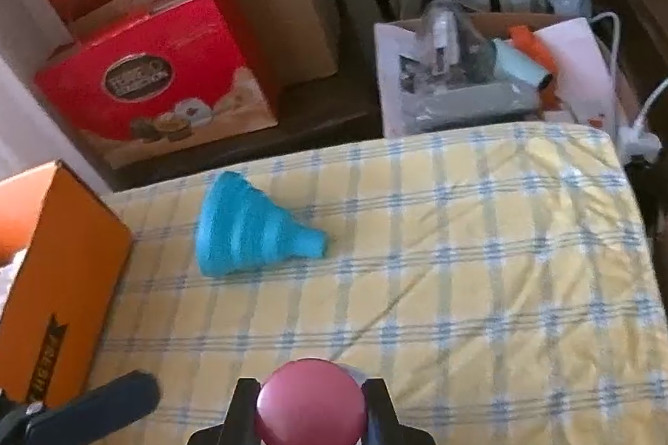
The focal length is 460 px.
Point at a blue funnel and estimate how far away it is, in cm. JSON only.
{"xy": [258, 233], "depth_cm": 26.2}
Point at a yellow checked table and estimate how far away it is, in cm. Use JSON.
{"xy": [506, 314], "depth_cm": 22.1}
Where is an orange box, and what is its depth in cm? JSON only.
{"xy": [47, 292], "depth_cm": 24.8}
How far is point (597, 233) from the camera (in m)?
0.224
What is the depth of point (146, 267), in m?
0.326
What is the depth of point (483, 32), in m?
0.579
